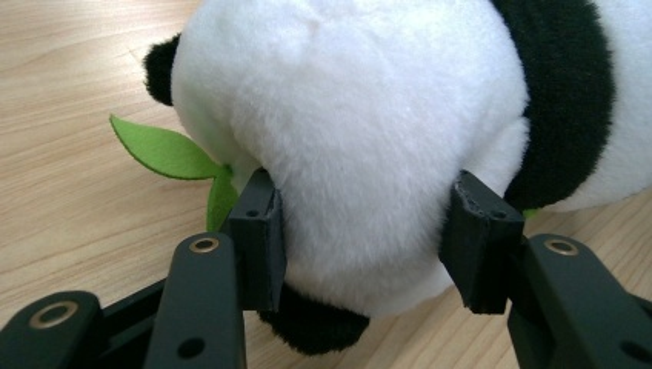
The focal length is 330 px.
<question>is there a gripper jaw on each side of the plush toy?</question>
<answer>Yes, there's a jaw on either side of it.</answer>
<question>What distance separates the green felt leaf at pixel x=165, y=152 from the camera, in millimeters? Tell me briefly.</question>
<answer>Around 113mm.</answer>
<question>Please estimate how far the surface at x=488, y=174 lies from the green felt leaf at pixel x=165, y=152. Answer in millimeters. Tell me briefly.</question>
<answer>~105mm</answer>
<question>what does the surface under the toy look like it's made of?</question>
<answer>wood or wood-look laminate</answer>
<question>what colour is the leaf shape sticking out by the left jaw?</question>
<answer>The leaf shape is green.</answer>
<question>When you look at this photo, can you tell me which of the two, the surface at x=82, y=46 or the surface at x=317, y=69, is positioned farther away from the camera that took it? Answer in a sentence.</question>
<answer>My answer is the surface at x=82, y=46.</answer>
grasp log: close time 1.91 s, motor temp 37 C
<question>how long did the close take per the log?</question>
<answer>The close took 1.91 s.</answer>
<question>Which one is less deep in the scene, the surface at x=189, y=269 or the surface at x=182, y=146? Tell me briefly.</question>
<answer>Should be the surface at x=189, y=269.</answer>
